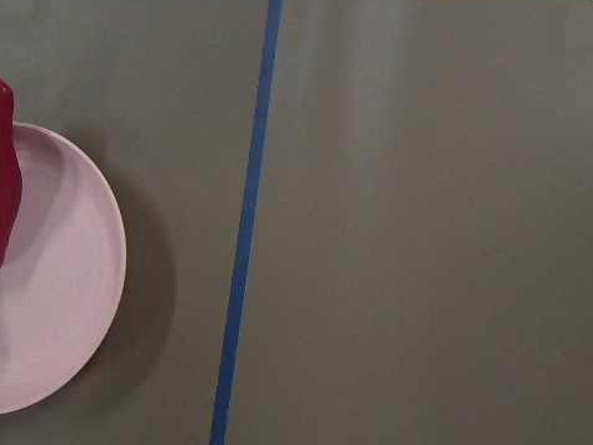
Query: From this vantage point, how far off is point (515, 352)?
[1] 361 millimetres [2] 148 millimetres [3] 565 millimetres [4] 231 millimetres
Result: [1] 361 millimetres
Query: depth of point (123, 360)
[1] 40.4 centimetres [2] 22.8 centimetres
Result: [1] 40.4 centimetres
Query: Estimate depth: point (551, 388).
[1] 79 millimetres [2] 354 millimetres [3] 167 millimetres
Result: [2] 354 millimetres
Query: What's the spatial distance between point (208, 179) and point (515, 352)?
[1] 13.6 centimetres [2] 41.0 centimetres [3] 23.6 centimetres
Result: [3] 23.6 centimetres
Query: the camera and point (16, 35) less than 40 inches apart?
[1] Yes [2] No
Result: [1] Yes
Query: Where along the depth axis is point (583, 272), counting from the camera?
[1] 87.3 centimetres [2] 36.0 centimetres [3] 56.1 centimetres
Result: [2] 36.0 centimetres
